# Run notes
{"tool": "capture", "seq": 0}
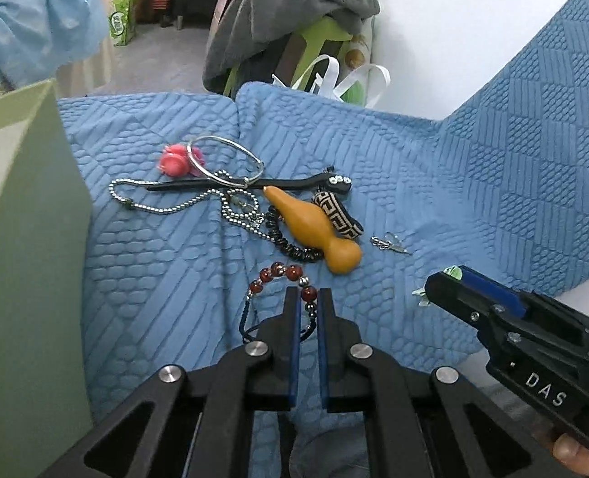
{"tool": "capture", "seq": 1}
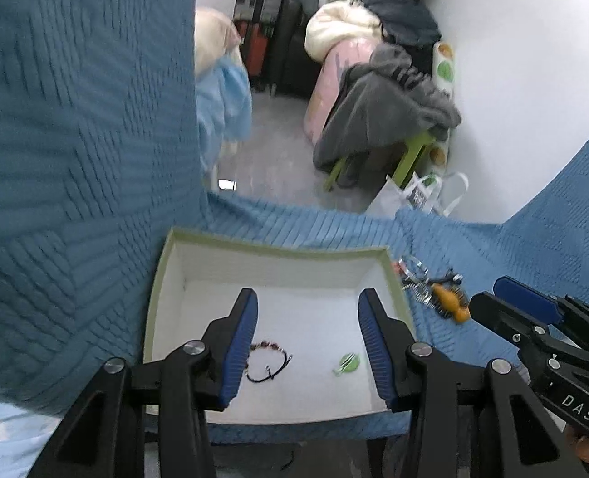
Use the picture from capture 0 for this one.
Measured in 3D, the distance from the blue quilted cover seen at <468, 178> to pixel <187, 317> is 41.2cm.
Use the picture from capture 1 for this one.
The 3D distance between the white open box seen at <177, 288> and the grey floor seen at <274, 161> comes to 96.5cm.
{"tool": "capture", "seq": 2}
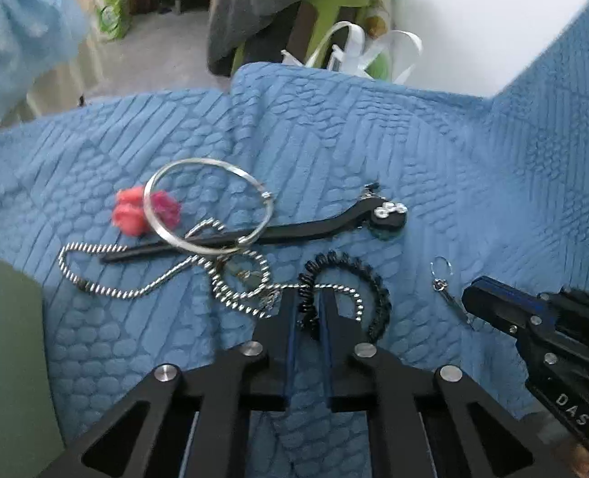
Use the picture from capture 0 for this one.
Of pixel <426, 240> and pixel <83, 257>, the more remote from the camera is pixel <426, 240>.
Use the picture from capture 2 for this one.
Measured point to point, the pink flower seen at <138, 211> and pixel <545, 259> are 36.4cm apart.
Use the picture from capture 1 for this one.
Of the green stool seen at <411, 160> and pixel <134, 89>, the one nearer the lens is pixel <134, 89>.
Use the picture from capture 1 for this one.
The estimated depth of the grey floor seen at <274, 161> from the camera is 117.3cm.
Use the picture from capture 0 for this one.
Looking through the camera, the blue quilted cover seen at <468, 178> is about 35.9cm away.
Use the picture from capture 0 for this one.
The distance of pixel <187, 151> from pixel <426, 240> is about 24.4cm.
